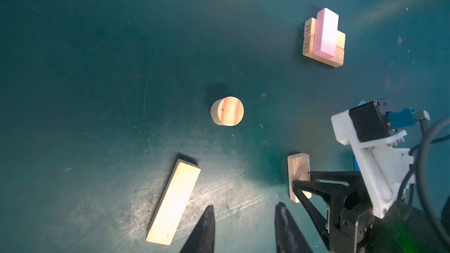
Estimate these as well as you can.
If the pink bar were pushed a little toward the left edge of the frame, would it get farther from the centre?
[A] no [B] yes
A
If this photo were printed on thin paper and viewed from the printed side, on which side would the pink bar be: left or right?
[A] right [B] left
A
